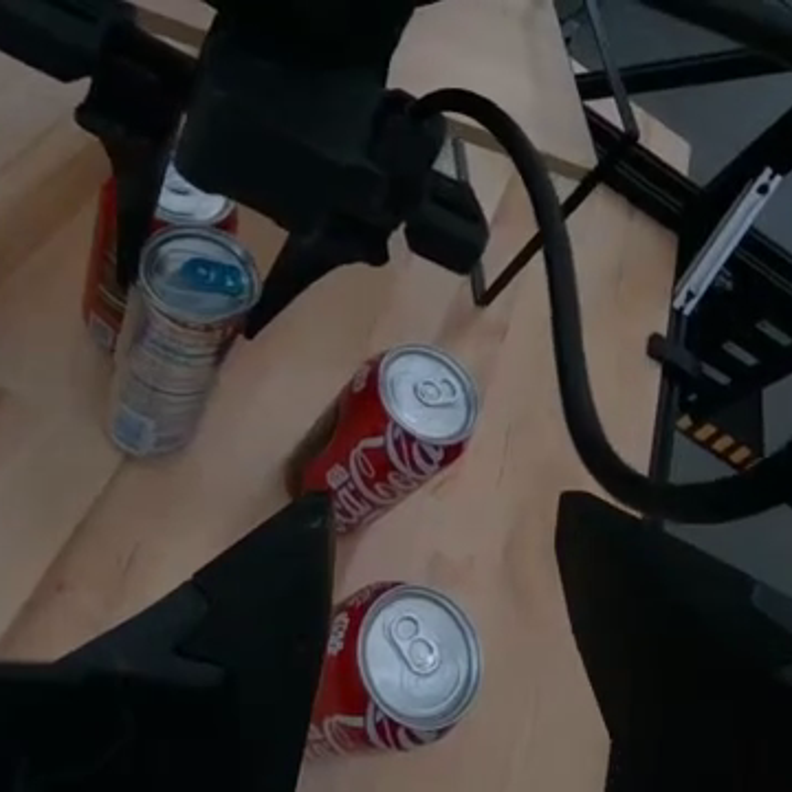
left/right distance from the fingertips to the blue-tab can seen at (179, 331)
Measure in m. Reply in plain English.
For the fingers to line up with the blue-tab can seen at (179, 331), the hand should shift 0.09 meters left.

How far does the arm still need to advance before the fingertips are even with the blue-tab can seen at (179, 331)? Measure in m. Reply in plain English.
Projected onto the approach axis, the distance from the fingertips to the blue-tab can seen at (179, 331) comes to 0.19 meters.

